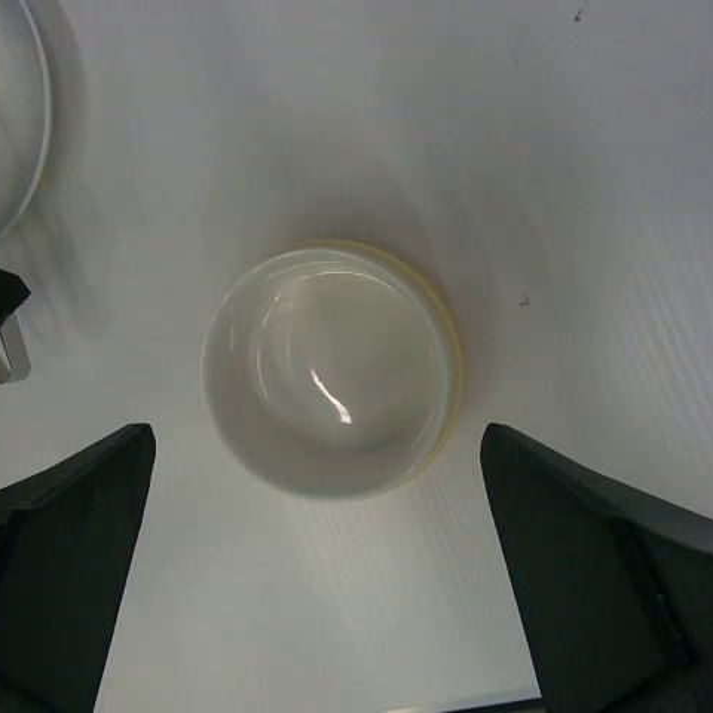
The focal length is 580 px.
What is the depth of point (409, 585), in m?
0.305
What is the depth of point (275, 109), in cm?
28.6
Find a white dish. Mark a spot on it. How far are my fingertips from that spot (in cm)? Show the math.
Where the fingertips would meet: at (315, 438), depth: about 14.9 cm
White dish: at (331, 363), depth: about 29.9 cm
Ahead = object depth - fingertip depth = 29.9 - 14.9 = 15.0 cm
Right of the fingertips: about 0.7 cm
Down from the fingertips: about -1.9 cm
Straight-line distance = sqrt(ahead^2 + right^2 + down^2) = sqrt(15.0^2 + 0.7^2 + (-1.9)^2) = 15.1 cm
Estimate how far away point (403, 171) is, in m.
0.274
